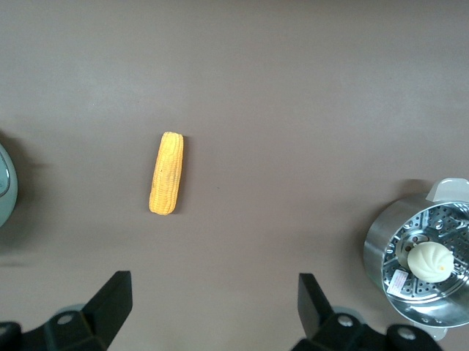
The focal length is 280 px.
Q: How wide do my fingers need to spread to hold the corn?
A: 4.7 cm, roughly.
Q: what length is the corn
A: Maybe 15.3 cm.
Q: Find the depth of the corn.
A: It's roughly 50.9 cm from the lens.
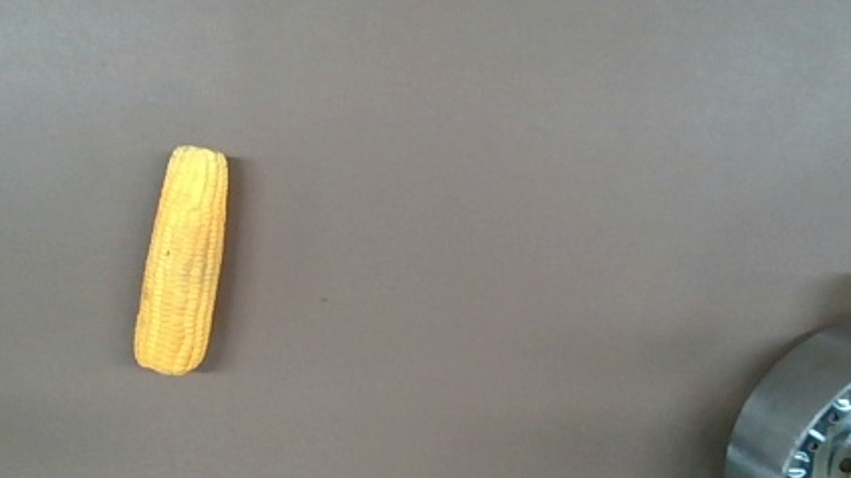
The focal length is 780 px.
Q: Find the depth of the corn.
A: It's roughly 50.9 cm from the lens.
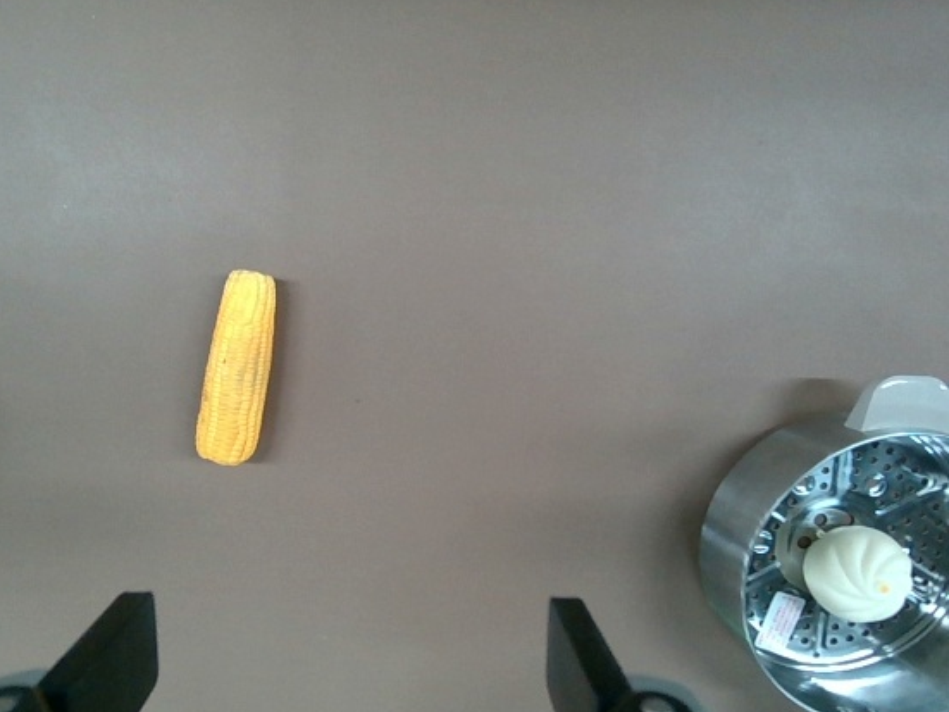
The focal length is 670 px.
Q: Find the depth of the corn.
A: It's roughly 51.0 cm from the lens.
